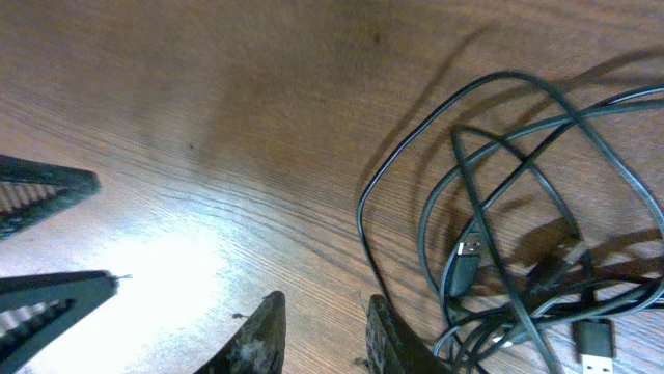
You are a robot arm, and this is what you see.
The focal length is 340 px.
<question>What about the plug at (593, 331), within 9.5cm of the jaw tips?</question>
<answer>nope</answer>
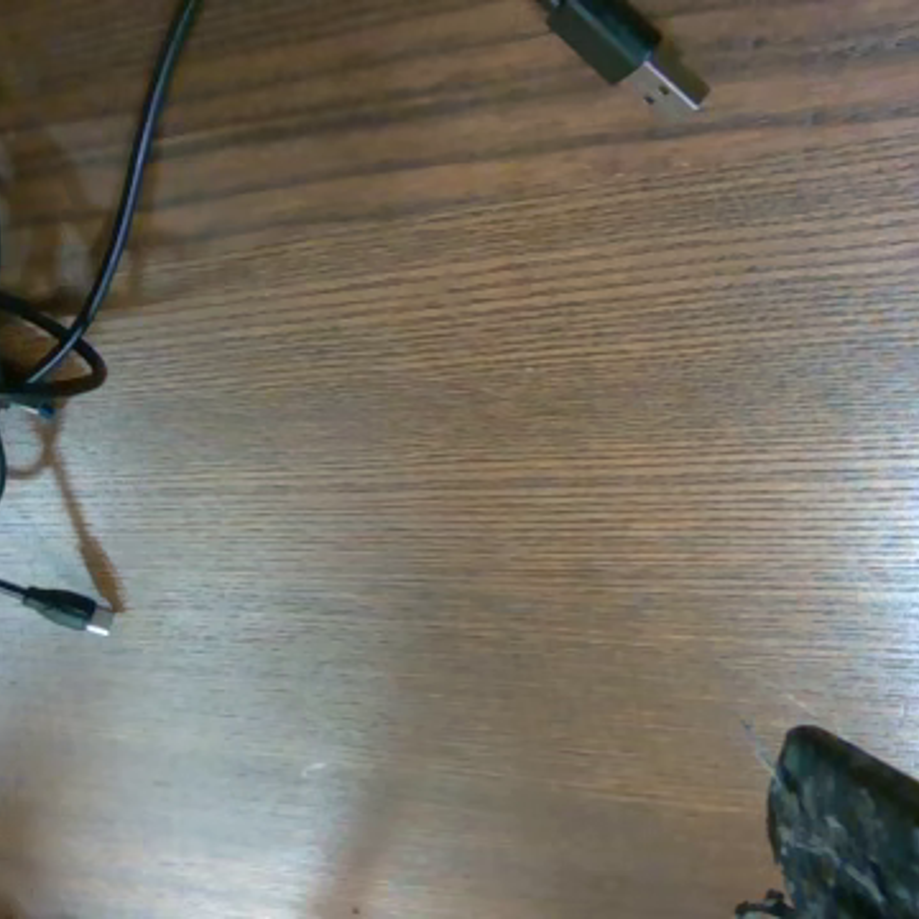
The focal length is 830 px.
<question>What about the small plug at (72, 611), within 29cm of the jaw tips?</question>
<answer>yep</answer>
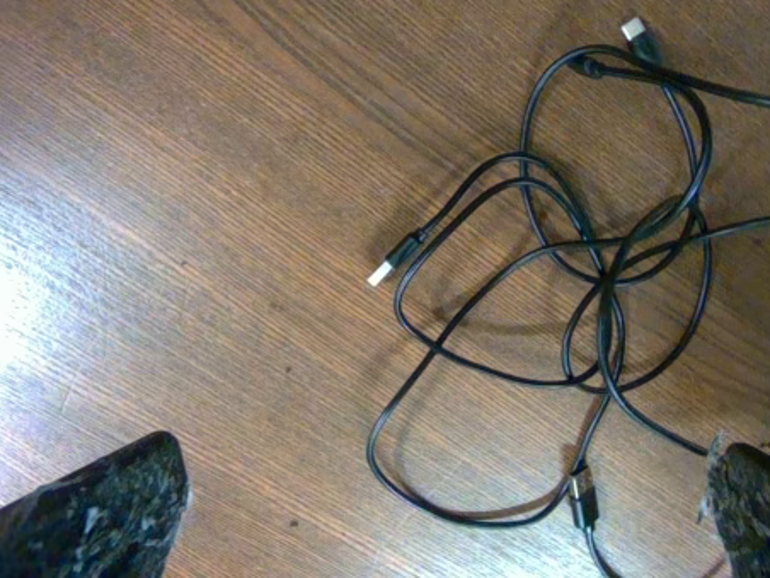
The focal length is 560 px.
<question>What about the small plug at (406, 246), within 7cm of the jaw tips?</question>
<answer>nope</answer>
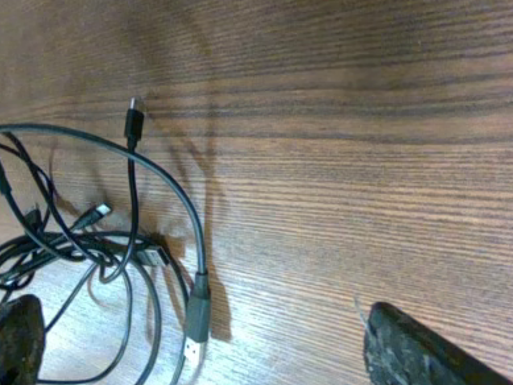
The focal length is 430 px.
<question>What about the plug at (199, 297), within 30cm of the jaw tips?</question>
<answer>yep</answer>
